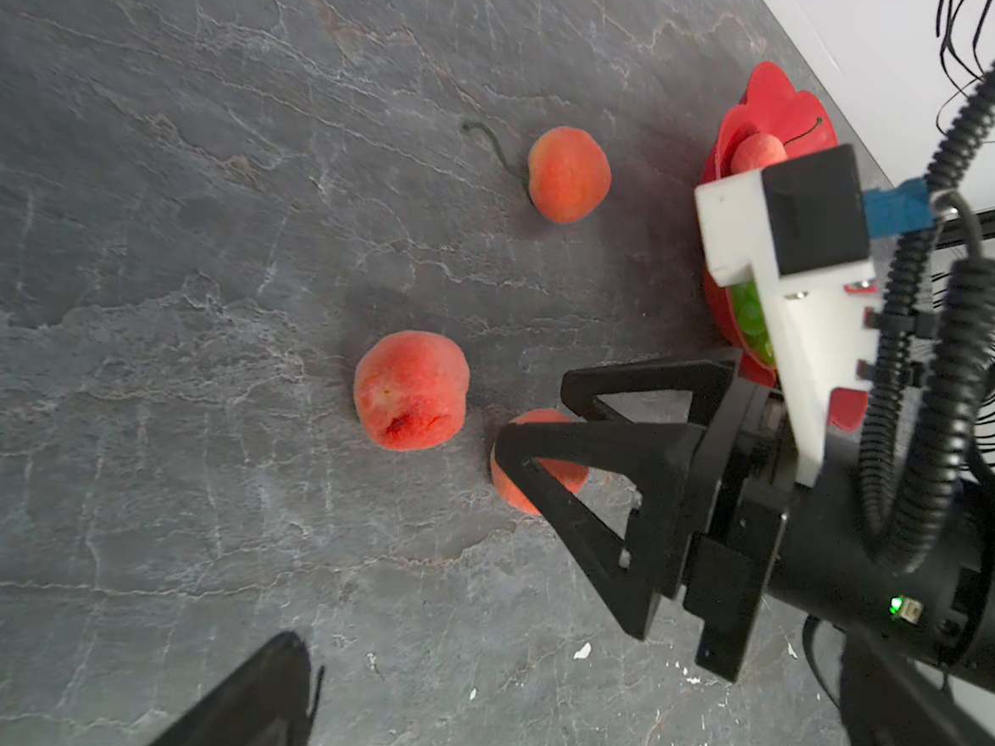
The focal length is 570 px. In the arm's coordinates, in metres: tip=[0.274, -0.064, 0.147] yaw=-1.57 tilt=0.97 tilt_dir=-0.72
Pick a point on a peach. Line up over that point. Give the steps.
Peach: at (410, 371)
Going straight down, the gripper lands at: (280, 557)
Gap right in the image ≈ 0.026 m
Gap up in the image ≈ 0.058 m
Image right, in the arm's axes = (cos(yaw), sin(yaw)) = (cos(-1.57), sin(-1.57)) = (0.001, -1.000)
Image up, in the arm's axes = (-sin(yaw), cos(yaw)) = (1.000, 0.001)
Move = gap right × image right + gap up × image up = 0.026 × (0.001, -1.000) + 0.058 × (1.000, 0.001) = (0.058, -0.026) m
Goal = tip + move = (0.274, -0.064) + (0.058, -0.026) = (0.332, -0.090) m
Distance to move = √(0.058² + (-0.026)²) = 0.064 m
Already lined up (within 0.02 m)? 0.064 ≥ 0.02, so no
